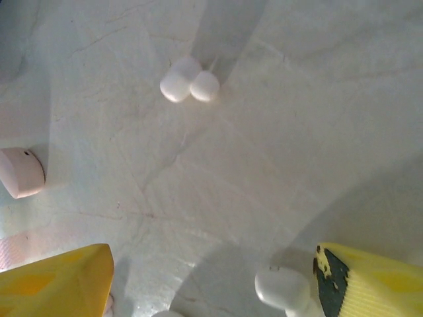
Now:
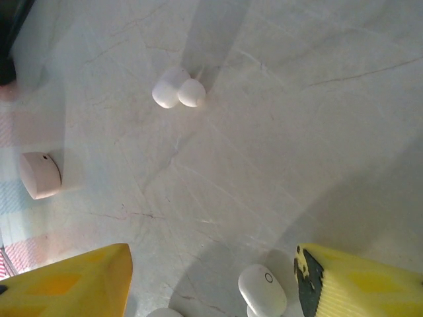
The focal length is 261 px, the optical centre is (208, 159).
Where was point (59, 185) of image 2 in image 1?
[43, 183]
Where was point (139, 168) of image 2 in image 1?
[139, 165]
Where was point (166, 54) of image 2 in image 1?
[173, 44]
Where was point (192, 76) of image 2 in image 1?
[204, 69]
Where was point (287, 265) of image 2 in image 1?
[305, 265]
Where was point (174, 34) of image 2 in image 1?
[183, 22]
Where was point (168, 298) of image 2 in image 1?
[169, 300]
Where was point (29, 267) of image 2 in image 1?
[5, 268]
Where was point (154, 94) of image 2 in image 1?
[162, 87]
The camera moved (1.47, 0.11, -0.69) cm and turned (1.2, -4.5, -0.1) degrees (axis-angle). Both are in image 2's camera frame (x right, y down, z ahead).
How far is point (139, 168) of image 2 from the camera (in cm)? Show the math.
In image 1: (139, 165)
Lens distortion: small
With the camera's turn undone = (139, 165) rotated by (-1.2, 4.5, 0.1) degrees = (160, 170)
Parallax in x = 160 - 139 = 21 px
Pixels from centre = 160 - 208 = -48 px
Depth = (focal length · move right - pixels from centre · move ahead) / parallax = (261 · 1.47 - (-48) · (-0.69)) / 21 = (383.67 - 33.12) / 21 = 350.55 / 21 = 16.7 cm
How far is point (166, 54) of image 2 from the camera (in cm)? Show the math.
In image 1: (173, 44)
Lens distortion: small
With the camera's turn undone = (173, 44) rotated by (-1.2, 4.5, 0.1) degrees = (194, 51)
Parallax in x = 194 - 166 = 28 px
Pixels from centre = 194 - 208 = -14 px
Depth = (focal length · move right - pixels from centre · move ahead) / parallax = (261 · 1.47 - (-14) · (-0.69)) / 28 = (383.67 - 9.66) / 28 = 374.01 / 28 = 13.4 cm
